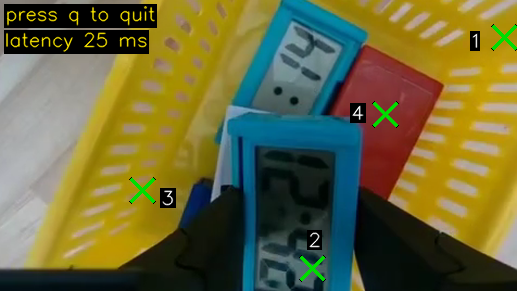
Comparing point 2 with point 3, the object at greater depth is point 3.
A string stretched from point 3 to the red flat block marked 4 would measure 9.6cm.
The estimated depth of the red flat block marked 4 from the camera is 12.1cm.
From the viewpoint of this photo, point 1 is 11.1cm away.
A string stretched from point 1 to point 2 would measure 9.6cm.
